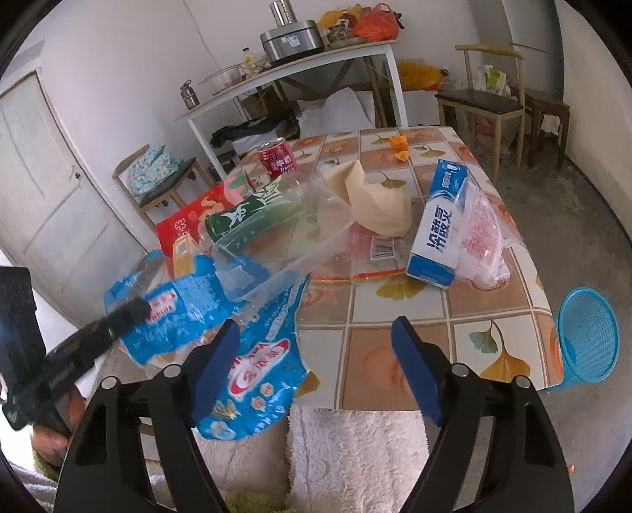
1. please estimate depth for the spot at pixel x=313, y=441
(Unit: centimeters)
Estimated at 17 cm.
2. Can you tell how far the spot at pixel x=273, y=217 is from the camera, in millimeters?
Around 337 mm.
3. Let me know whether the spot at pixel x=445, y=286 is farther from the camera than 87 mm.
yes
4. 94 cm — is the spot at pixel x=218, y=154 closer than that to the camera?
no
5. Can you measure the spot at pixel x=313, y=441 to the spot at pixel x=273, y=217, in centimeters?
Estimated: 28 cm.
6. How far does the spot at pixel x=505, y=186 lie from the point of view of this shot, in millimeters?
Somewhere near 914 mm.
